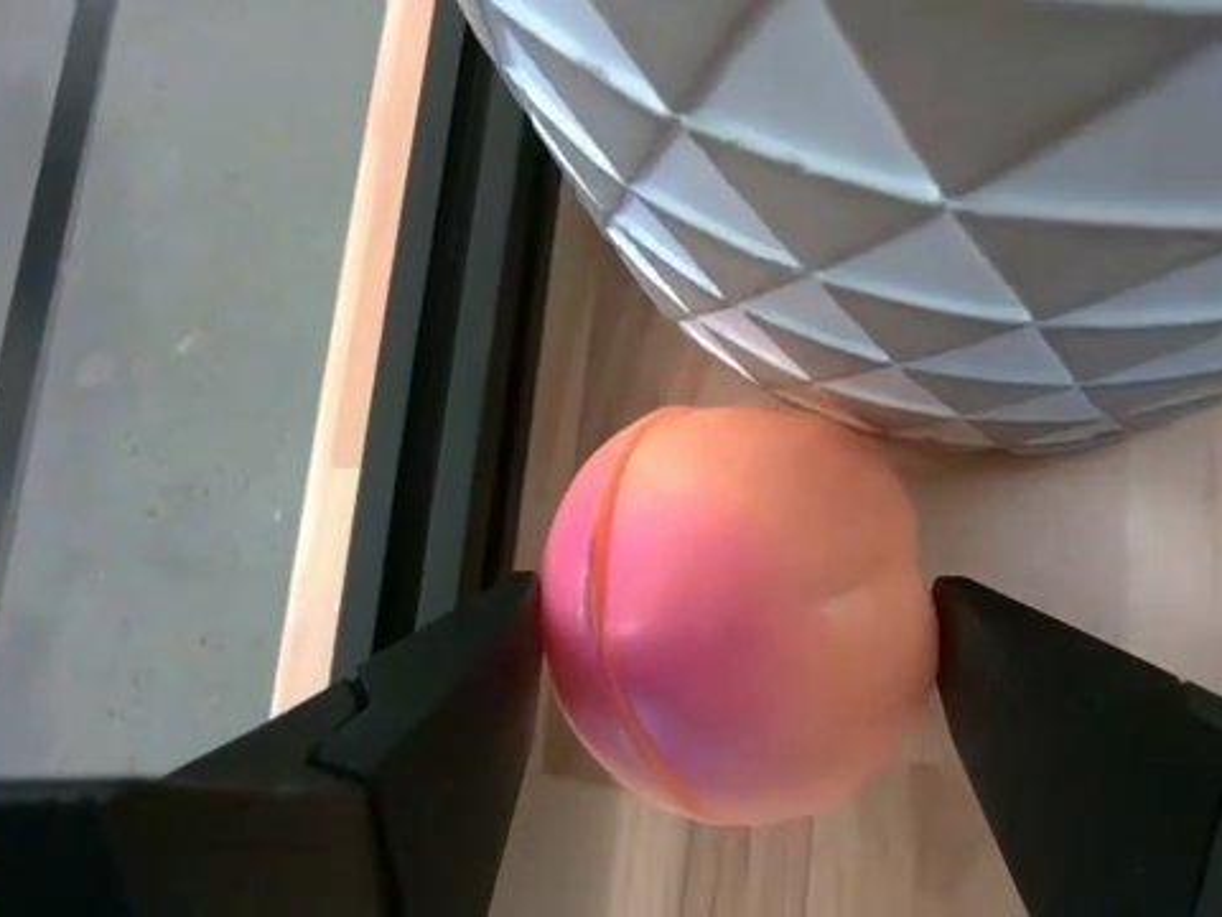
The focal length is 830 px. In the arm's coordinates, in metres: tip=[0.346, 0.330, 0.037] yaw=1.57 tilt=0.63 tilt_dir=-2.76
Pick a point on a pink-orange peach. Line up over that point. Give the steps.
Pink-orange peach: pixel (731, 610)
Spot straight below the gripper: (740, 609)
Offset right in the image ≈ 0.002 m
Offset up in the image ≈ -0.001 m
Image right, in the arm's axes = (cos(yaw), sin(yaw)) = (cos(1.57), sin(1.57)) = (0.001, 1.000)
Image up, in the arm's axes = (-sin(yaw), cos(yaw)) = (-1.000, 0.001)
Move = offset right * image right + offset up * image up = 0.002 * (0.001, 1.000) + (-0.001) * (-1.000, 0.001) = (0.001, 0.002) m
Target = tip + move = (0.346, 0.330) + (0.001, 0.002) = (0.347, 0.332) m
Length of the move = sqrt(0.001^2 + 0.002^2) = 0.002 m
Lined up before the move (within 0.02 m)? 0.002 < 0.02, so yes
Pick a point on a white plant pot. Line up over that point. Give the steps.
White plant pot: pixel (986, 205)
Spot straight below the gripper: (740, 609)
Offset right in the image ≈ 0.027 m
Offset up in the image ≈ 0.022 m
Image right, in the arm's axes = (cos(yaw), sin(yaw)) = (cos(1.57), sin(1.57)) = (0.001, 1.000)
Image up, in the arm's axes = (-sin(yaw), cos(yaw)) = (-1.000, 0.001)
Move = offset right * image right + offset up * image up = 0.027 * (0.001, 1.000) + 0.022 * (-1.000, 0.001) = (-0.022, 0.027) m
Target = tip + move = (0.346, 0.330) + (-0.022, 0.027) = (0.324, 0.357) m
Length of the move = sqrt((-0.022)^2 + 0.027^2) = 0.035 m
Lined up before the move (within 0.02 m)? 0.035 >= 0.02, so no
